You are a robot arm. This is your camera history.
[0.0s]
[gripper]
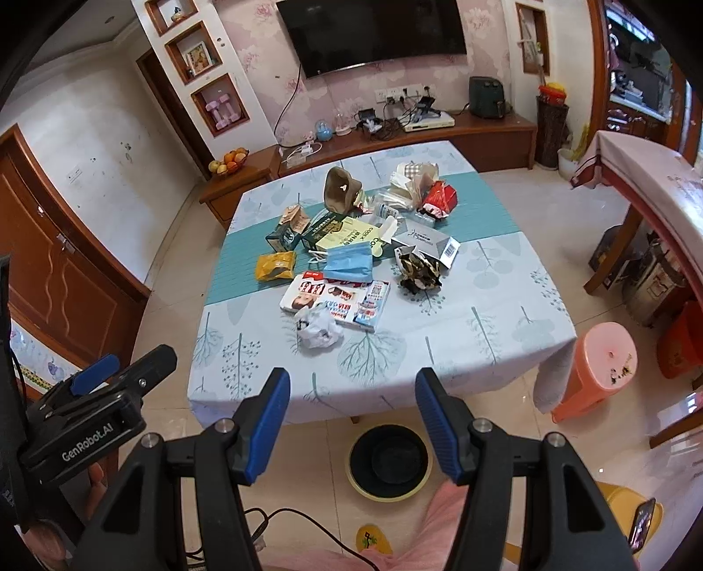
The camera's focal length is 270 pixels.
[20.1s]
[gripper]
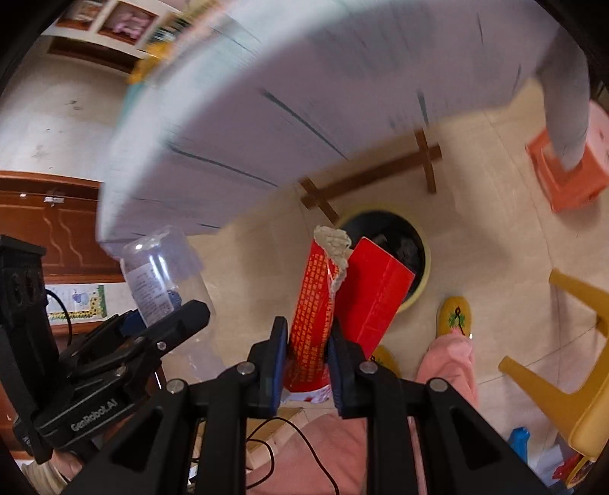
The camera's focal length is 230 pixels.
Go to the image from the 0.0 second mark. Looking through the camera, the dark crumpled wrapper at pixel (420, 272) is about 37 centimetres away.
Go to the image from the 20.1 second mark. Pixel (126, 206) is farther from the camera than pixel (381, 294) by 10 centimetres.
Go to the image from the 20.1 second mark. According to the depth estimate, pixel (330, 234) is 10 centimetres from the camera.
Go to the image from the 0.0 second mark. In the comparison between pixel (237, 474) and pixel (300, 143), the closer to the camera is pixel (237, 474).
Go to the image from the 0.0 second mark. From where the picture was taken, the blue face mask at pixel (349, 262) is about 43 centimetres away.
